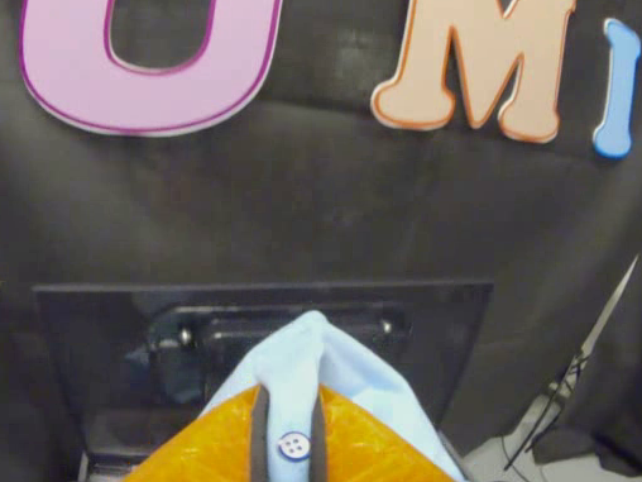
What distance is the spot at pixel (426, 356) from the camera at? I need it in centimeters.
approx. 33.5 centimeters
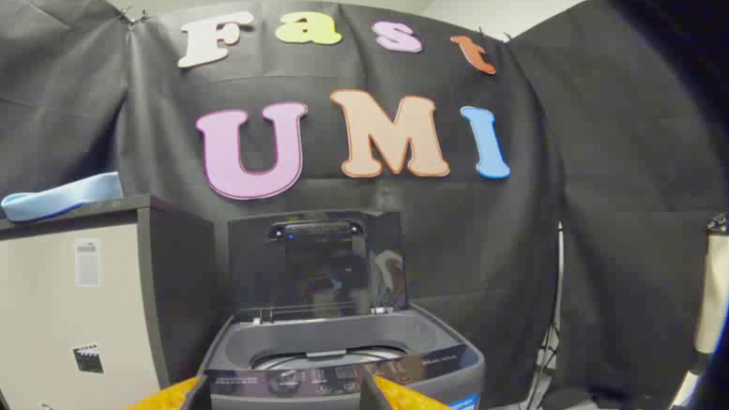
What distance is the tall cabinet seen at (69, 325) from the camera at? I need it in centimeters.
approx. 19.6 centimeters
